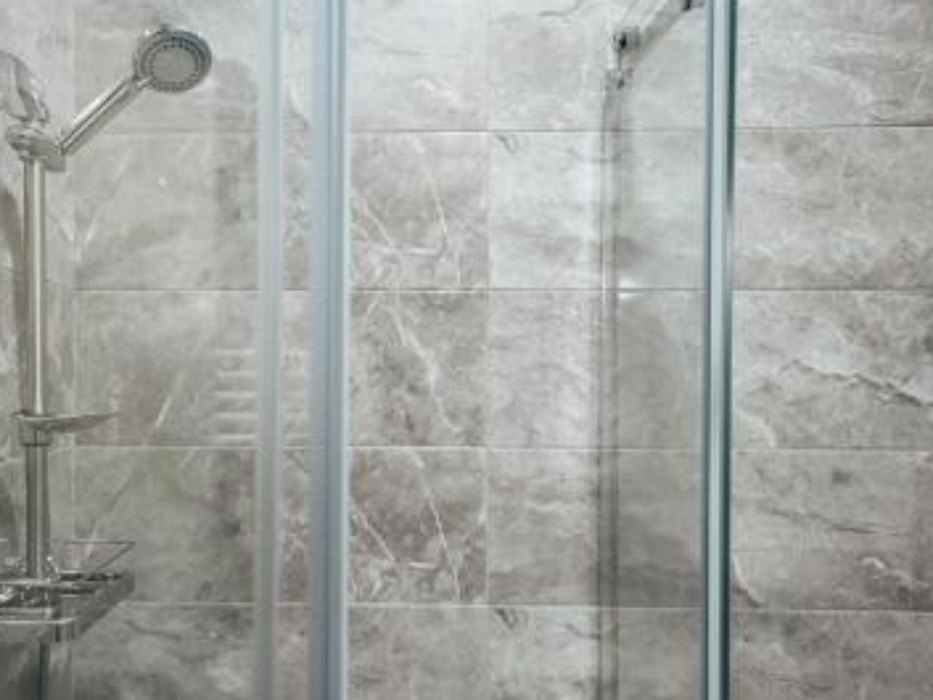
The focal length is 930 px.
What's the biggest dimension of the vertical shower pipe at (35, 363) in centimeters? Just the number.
53.5

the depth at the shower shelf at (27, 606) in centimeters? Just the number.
118.8

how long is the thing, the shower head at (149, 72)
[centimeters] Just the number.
25.6

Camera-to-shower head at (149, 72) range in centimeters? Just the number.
130.5

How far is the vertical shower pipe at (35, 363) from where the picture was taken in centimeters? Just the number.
118.7

